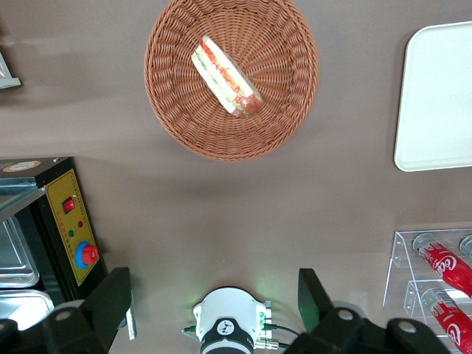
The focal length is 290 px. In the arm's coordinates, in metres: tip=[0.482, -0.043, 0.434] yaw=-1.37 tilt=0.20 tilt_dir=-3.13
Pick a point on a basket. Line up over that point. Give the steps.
Basket: pixel (284, 81)
Where the gripper would land: (238, 130)
Gap right in the image ≈ 0.084 m
Gap up in the image ≈ 0.091 m
Image right, in the arm's axes = (cos(yaw), sin(yaw)) = (cos(-1.37), sin(-1.37)) = (0.199, -0.980)
Image up, in the arm's axes = (-sin(yaw), cos(yaw)) = (0.980, 0.199)
Move = gap right × image right + gap up × image up = 0.084 × (0.199, -0.980) + 0.091 × (0.980, 0.199) = (0.106, -0.064) m
Target = tip + move = (0.482, -0.043) + (0.106, -0.064) = (0.588, -0.107) m
Length of the move = √(0.106² + (-0.064)²) = 0.124 m
Lined up to begin with (within 0.02 m)? 0.124 ≥ 0.02, so no
